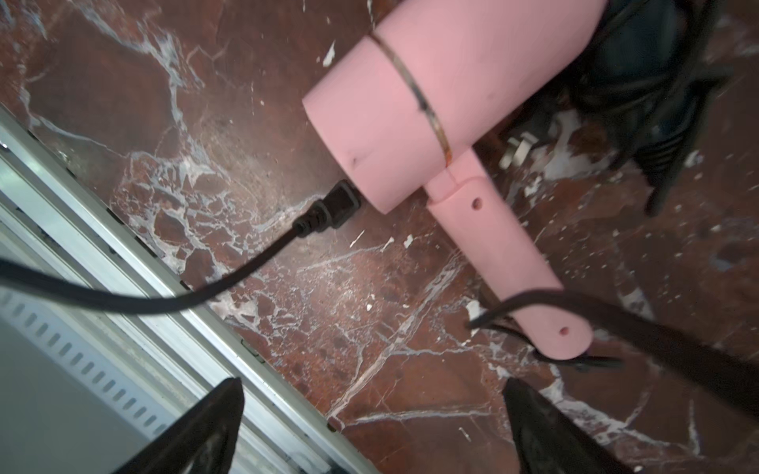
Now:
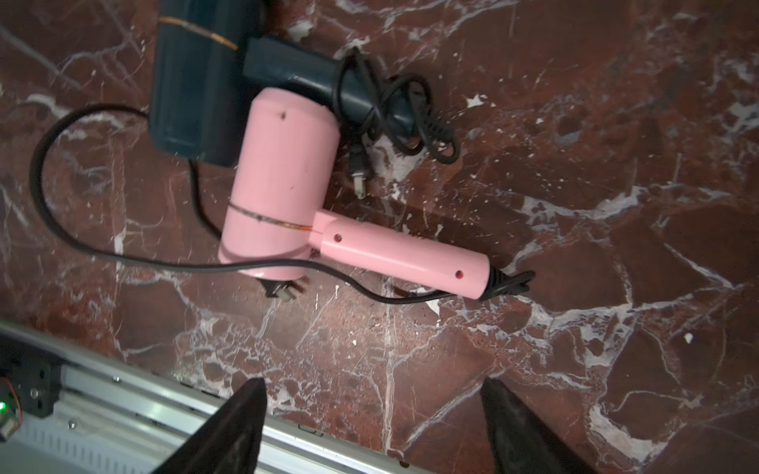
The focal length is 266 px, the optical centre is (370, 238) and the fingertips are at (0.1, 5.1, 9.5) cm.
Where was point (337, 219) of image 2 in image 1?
[485, 178]
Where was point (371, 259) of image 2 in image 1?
[485, 252]
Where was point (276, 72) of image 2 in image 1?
out of view
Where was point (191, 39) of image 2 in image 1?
out of view
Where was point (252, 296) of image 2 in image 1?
[279, 176]
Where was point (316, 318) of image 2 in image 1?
[343, 256]
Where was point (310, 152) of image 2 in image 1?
[539, 66]
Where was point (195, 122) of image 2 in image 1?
out of view
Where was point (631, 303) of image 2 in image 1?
[626, 424]
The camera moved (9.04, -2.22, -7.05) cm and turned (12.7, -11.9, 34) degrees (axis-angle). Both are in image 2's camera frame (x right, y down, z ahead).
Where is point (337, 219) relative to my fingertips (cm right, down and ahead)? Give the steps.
Match in image 1: (485, 178)
Lens distortion: small
Without the rotation = (485, 178) rotated by (-12.7, 11.9, -34) degrees = (505, 159)
Parallax in x = 505 - 337 = 168 px
Pixels from centre = 505 - 370 = 135 px
Depth = (focal length * move right - pixels from centre * move ahead) / parallax = (266 * 9.04 - 135 * (-7.05)) / 168 = (2404.64 - (-951.75)) / 168 = 3356.39 / 168 = 20.0 cm
Right of the camera = (x - centre x) * depth / focal length = (337 - 370) * 20.0 / 266 = -2.5 cm
Down from the camera = (y - centre y) * depth / focal length = (219 - 238) * 20.0 / 266 = -1.4 cm
From the fingertips = (right, down, depth) - fingertips = (-2.5, -1.4, 20.0) - (0.1, 5.1, 9.5) = (-2.6, -6.5, 10.5) cm
Between the fingers? no
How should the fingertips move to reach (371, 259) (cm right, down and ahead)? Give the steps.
Match in image 1: (485, 252)
Lens distortion: small
Without the rotation = (485, 252) rotated by (-12.7, 11.9, -34) degrees = (560, 220)
Parallax in x = 560 - 371 = 189 px
Pixels from centre = 560 - 370 = 190 px
Depth = (focal length * move right - pixels from centre * move ahead) / parallax = (266 * 9.04 - 190 * (-7.05)) / 189 = (2404.64 - (-1339.5)) / 189 = 3744.14 / 189 = 19.8 cm
Right of the camera = (x - centre x) * depth / focal length = (371 - 370) * 19.8 / 266 = 0.1 cm
Down from the camera = (y - centre y) * depth / focal length = (259 - 238) * 19.8 / 266 = 1.6 cm
From the fingertips = (right, down, depth) - fingertips = (0.1, 1.6, 19.8) - (0.1, 5.1, 9.5) = (0.0, -3.5, 10.3) cm
Between the fingers? no
